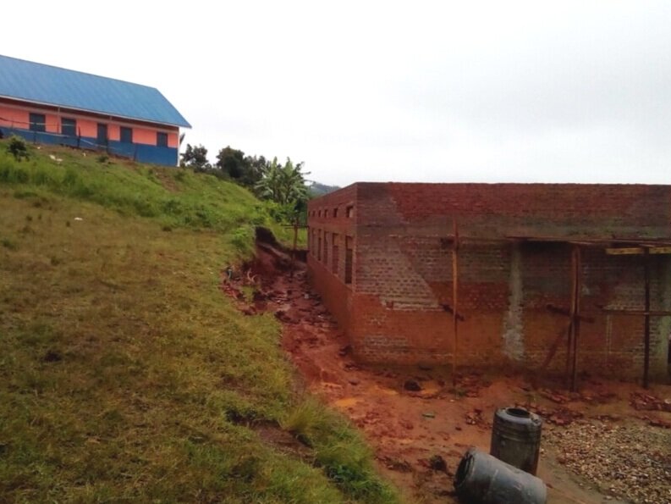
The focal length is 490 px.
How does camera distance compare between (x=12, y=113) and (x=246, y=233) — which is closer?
(x=246, y=233)

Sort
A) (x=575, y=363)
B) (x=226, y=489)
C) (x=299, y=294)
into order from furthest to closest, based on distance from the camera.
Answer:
(x=299, y=294), (x=575, y=363), (x=226, y=489)

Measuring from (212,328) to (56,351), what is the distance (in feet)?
9.02

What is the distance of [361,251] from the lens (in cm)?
1052

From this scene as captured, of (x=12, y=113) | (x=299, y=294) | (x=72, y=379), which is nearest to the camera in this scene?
(x=72, y=379)

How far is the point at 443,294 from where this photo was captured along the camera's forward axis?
1047 cm

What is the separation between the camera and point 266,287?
17.8 metres

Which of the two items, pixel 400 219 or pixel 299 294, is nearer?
pixel 400 219

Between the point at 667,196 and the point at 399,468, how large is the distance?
26.5 ft

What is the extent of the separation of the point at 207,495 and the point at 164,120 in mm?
27665

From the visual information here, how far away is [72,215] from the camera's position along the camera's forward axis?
14.2 metres

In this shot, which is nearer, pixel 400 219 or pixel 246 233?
pixel 400 219

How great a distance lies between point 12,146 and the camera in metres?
17.4

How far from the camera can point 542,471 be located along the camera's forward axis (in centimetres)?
691

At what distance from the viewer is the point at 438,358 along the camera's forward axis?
1056 cm

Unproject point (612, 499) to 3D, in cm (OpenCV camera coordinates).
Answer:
(350, 313, 626)

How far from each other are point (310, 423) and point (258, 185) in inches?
1175

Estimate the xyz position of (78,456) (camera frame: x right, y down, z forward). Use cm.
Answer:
(-195, 155, 374)

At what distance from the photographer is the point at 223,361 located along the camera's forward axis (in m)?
6.62

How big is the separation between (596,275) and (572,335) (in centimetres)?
137

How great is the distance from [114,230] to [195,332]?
8.02m

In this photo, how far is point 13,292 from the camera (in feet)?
22.2

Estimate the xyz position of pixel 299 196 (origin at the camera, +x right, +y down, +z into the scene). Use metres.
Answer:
(-2.41, -3.72, 33.34)
